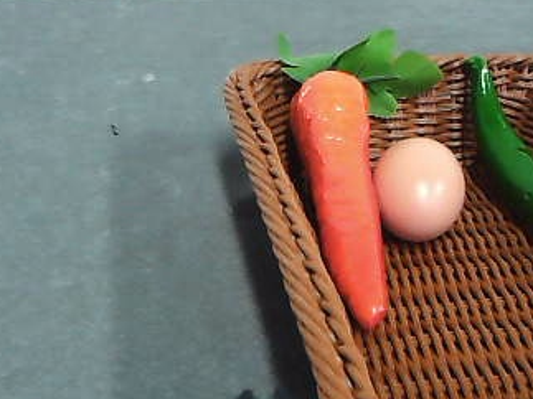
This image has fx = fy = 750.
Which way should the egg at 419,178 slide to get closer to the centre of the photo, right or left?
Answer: Left
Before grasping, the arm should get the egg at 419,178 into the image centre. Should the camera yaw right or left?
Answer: Right
